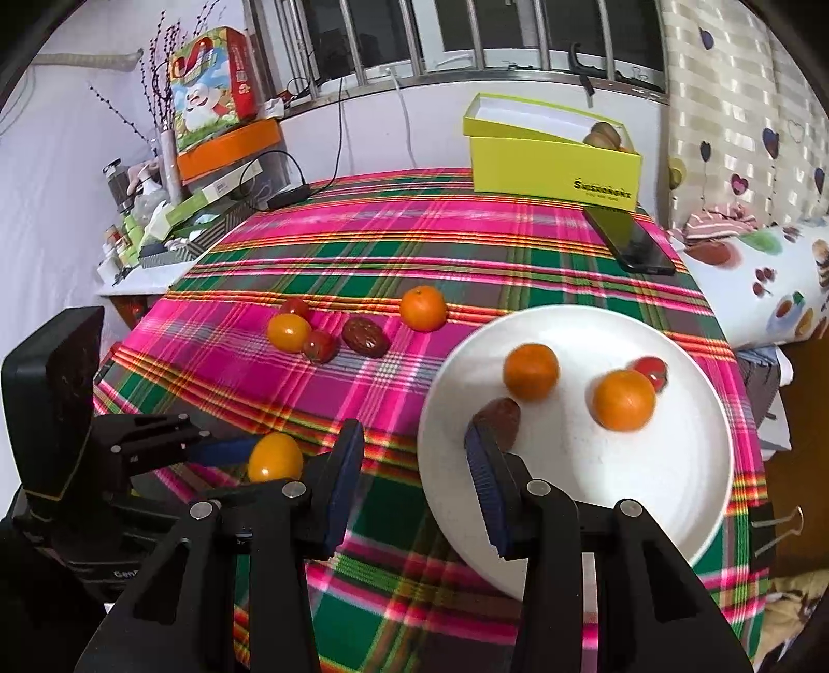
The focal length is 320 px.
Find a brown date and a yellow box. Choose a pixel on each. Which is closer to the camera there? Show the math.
Brown date: pixel (363, 335), depth ≈ 23.5 cm
Yellow box: pixel (522, 148), depth ≈ 38.2 cm
Compare the depths: 23.5 < 38.2
Closer: brown date
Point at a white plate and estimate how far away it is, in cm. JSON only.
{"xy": [674, 466], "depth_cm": 13.1}
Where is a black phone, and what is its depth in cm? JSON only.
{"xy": [637, 253], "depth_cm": 27.7}
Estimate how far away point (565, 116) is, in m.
0.41
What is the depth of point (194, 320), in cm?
33.6
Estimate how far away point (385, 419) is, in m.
0.20
